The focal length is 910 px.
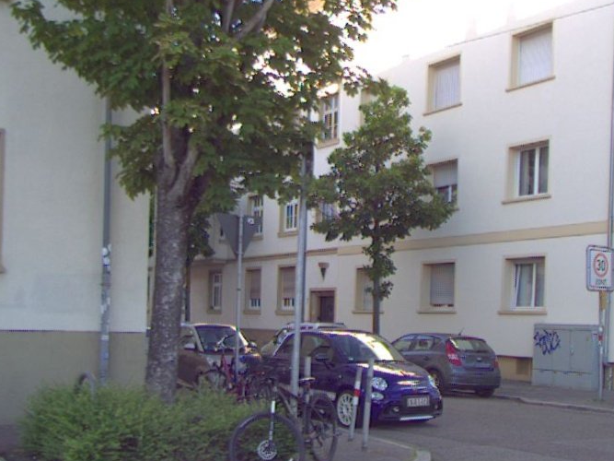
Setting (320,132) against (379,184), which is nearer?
(320,132)

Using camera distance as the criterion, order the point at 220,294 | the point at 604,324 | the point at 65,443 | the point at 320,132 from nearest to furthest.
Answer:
the point at 65,443
the point at 320,132
the point at 604,324
the point at 220,294

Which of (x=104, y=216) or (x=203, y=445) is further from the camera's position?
(x=104, y=216)

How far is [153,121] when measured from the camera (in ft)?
35.8

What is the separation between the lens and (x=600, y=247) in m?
21.0

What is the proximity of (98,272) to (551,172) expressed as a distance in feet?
56.4

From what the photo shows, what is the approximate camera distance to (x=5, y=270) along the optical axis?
10968 millimetres

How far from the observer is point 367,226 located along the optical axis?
93.7ft

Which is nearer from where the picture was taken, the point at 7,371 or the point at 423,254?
the point at 7,371

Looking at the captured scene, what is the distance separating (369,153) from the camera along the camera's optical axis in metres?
28.3

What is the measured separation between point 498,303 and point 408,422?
1405 cm

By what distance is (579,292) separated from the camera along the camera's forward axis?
24.5 metres

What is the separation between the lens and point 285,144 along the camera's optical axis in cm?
953

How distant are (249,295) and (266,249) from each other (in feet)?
9.37

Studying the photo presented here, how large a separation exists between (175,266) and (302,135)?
1.80 metres

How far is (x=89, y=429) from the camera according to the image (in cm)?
796

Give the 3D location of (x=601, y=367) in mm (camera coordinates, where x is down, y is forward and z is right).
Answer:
(3462, 23935, 7722)

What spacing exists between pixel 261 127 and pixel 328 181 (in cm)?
1897

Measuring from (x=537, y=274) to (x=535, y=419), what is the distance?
12.7 m

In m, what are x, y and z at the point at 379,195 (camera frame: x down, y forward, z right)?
(-1.05, 28.89, 2.24)

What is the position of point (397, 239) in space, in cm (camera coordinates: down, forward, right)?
(33, 3133, 305)

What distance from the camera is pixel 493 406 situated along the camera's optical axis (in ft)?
53.8

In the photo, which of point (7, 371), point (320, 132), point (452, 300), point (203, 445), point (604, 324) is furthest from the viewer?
point (452, 300)
